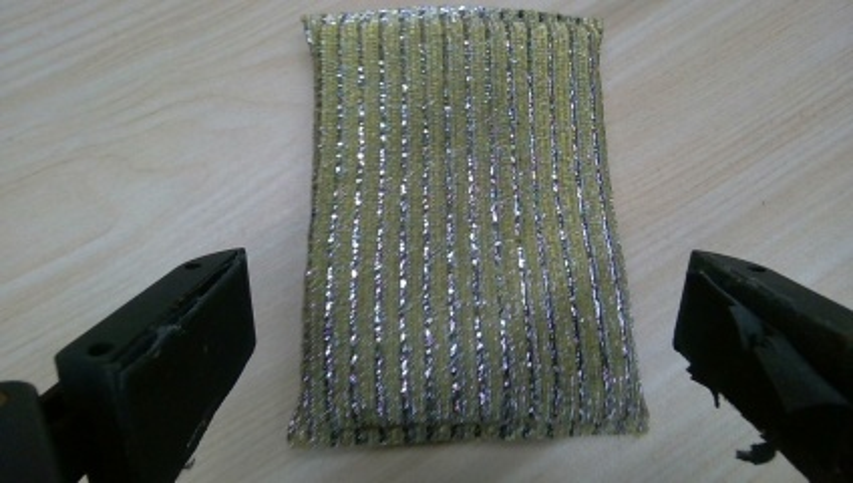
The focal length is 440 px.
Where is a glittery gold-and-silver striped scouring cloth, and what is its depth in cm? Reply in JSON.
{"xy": [469, 345], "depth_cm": 12.4}
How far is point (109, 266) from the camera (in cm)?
13.2
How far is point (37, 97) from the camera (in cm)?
14.4
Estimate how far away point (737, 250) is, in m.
0.138
